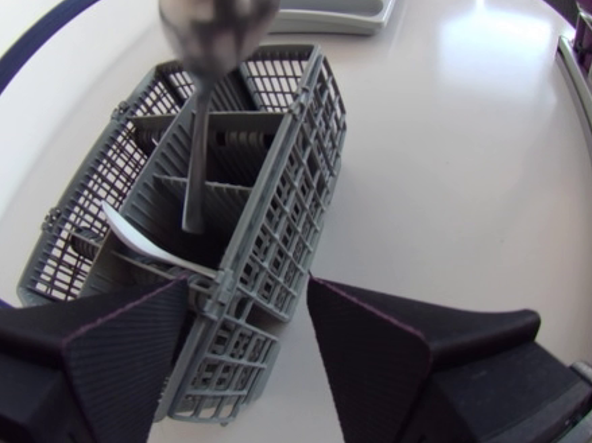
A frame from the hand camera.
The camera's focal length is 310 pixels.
Query: If I'm looking through this camera, how far away is the spot at pixel (140, 166)? Use inches. A rough figure will do. Format: JSON
Result: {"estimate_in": 9}
Query: Find the distance between the white handle located at (144, 241) and the spot at pixel (455, 156). Use inches. A rough figure will do. Format: JSON
Result: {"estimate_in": 10}
Query: How far off is the white handle located at (144, 241) from whoever took this picture? Use inches. A rough figure will do. Format: JSON
Result: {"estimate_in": 5}
Query: closer one? the spot at pixel (312, 233) / the spot at pixel (455, 156)
Format: JSON
Result: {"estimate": "spot at pixel (312, 233)"}
Query: Find the distance between the spot at pixel (277, 439) and the camera. Use inches. A rough figure will do. Format: JSON
Result: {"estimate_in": 7}
Query: For this image, determine the depth of the spot at pixel (165, 129). Use inches. A rough figure will do. Format: JSON
Result: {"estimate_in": 8}
Query: Which is the more distant of the spot at pixel (329, 241) and the spot at pixel (45, 282)? Format: JSON
Result: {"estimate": "spot at pixel (329, 241)"}
Query: Please compute the straight-line distance between the spot at pixel (165, 129) and the spot at pixel (312, 233). Use inches. A rough figure will do. Format: JSON
Result: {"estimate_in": 5}
